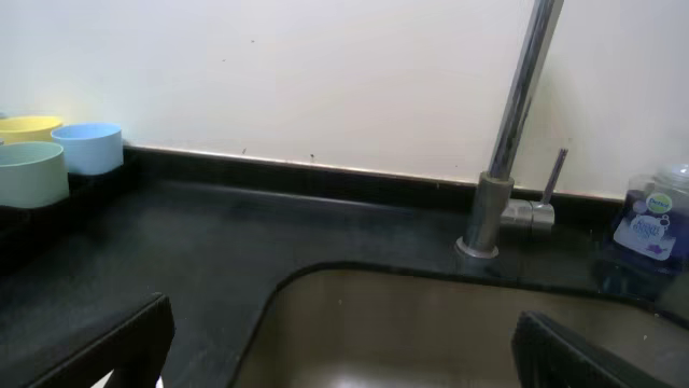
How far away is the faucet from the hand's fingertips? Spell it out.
Thirty-four centimetres

